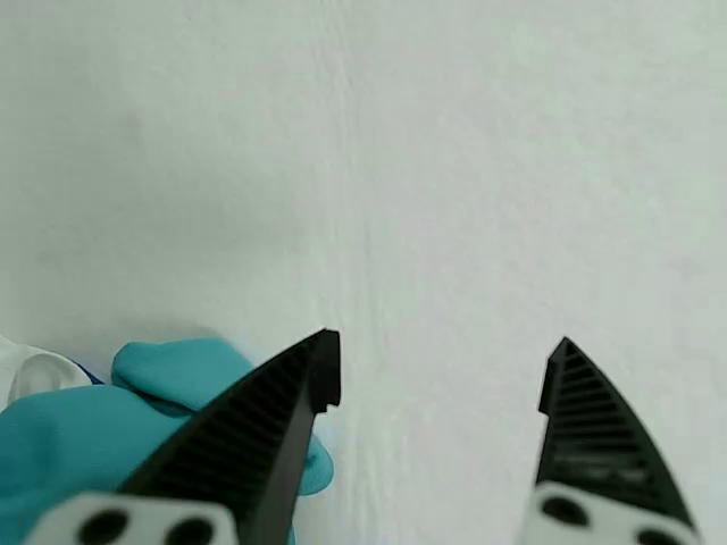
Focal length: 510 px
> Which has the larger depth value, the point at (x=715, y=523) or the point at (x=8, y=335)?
point at (x=8, y=335)
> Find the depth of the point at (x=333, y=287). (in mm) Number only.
256
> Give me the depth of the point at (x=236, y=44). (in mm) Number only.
260
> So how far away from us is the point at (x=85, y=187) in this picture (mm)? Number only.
274
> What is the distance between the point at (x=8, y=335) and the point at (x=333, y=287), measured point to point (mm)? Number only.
185
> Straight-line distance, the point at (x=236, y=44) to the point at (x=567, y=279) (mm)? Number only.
199
